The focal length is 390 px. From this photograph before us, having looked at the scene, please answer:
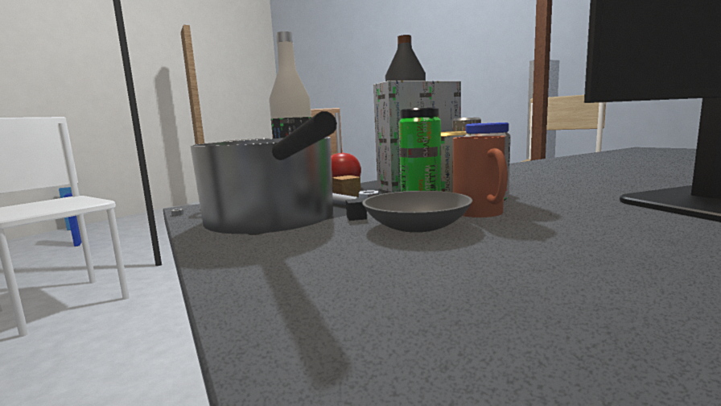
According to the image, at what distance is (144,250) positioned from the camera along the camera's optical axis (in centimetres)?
257.6

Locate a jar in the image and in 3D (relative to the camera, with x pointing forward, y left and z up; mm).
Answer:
[420,149], at (628, -96, 85)

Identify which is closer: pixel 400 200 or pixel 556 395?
pixel 556 395

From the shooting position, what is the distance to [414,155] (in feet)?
2.074

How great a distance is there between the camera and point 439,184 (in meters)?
0.654

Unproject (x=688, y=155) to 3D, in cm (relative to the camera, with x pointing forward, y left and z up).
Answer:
(111.1, -92.7, 13.5)

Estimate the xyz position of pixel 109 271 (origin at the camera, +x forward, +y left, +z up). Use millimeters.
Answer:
(2226, 1424, -385)

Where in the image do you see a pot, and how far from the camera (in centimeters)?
[267, 180], 49.8 centimeters

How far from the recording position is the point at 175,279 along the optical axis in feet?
6.732

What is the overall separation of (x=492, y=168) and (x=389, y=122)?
264 mm

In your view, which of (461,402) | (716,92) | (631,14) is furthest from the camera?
(716,92)

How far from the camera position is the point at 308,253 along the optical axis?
0.422 m

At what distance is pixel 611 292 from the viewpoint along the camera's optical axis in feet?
0.968

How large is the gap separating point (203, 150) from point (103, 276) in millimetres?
2083

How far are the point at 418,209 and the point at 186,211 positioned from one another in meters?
0.401

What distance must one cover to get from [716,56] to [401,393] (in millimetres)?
573

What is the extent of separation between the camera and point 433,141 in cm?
62.9

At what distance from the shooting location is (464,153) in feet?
1.735

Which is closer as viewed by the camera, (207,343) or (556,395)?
(556,395)

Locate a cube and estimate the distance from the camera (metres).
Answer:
(356,209), 0.552 metres
